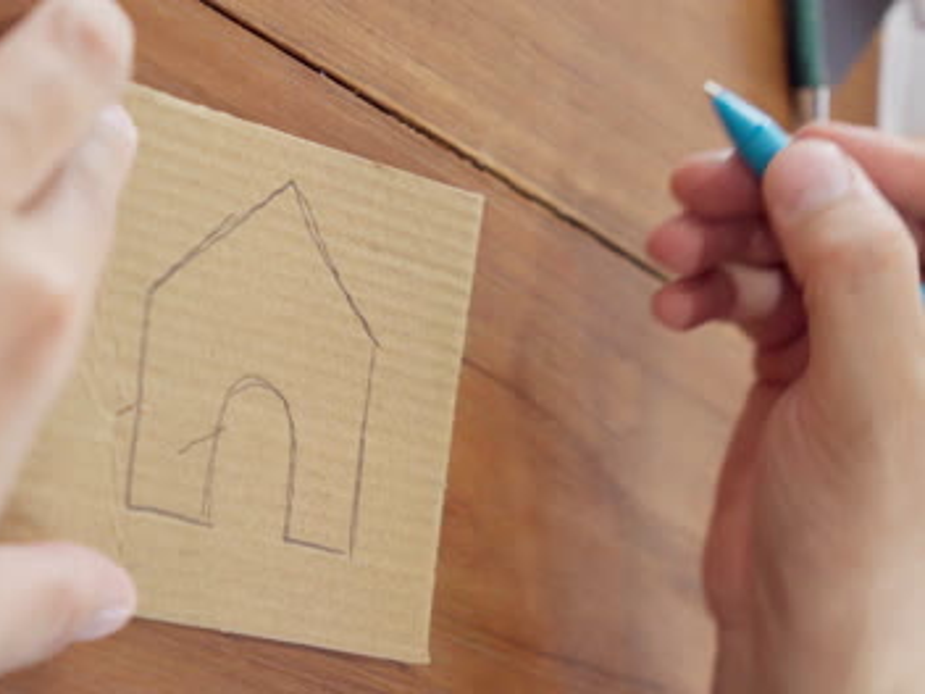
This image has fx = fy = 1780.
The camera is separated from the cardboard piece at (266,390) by 35.5 cm.
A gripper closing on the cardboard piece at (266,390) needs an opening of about 10.0 cm.
